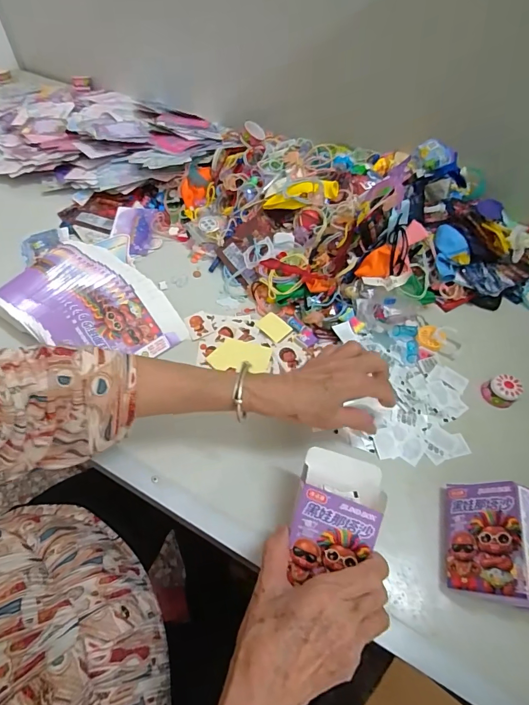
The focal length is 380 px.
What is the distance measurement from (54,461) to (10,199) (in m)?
0.59

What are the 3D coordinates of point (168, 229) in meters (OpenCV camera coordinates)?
(-0.153, -0.190, 0.588)

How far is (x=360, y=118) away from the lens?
664 mm

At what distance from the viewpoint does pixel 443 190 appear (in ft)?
1.83

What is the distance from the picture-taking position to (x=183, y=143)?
617 millimetres

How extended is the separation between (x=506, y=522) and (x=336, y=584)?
16.4 centimetres

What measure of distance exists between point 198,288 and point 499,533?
422 millimetres

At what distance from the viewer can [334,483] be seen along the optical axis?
34.1 cm

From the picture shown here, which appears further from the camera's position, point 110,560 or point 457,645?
point 110,560

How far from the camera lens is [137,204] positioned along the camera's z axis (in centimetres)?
59.4

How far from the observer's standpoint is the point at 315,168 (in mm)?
546

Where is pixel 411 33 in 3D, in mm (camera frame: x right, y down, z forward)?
(189, -422, 552)

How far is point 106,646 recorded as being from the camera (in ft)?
1.01

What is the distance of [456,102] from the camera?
61.2 cm

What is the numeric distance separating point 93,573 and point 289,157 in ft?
1.90

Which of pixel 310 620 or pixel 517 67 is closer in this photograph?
pixel 310 620

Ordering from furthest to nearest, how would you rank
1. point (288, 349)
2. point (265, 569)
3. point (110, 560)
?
point (288, 349) → point (110, 560) → point (265, 569)

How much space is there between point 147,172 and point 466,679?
70.1 centimetres

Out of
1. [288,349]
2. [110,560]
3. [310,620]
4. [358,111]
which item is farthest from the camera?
[358,111]

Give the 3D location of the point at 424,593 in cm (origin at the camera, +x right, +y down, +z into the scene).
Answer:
(14.0, 21.8, 35.4)

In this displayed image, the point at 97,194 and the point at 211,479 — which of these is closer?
the point at 211,479

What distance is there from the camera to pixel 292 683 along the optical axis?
0.24m

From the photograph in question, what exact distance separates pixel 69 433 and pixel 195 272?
0.989ft
